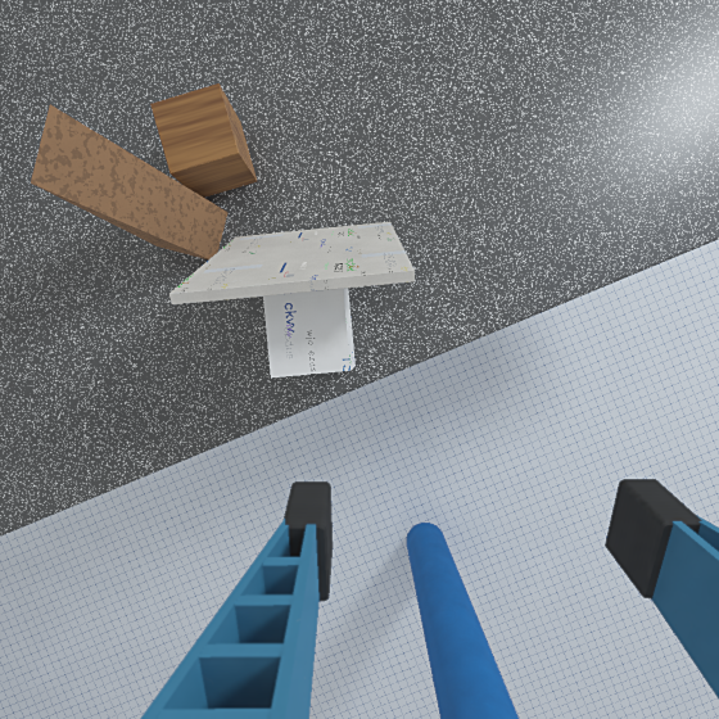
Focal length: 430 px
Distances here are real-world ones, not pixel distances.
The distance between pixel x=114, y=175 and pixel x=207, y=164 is 7 centimeters.
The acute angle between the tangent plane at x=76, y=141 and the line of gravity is 21°.
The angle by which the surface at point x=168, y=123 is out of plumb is 90°.
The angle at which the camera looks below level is 88°.
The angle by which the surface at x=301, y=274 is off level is 63°.
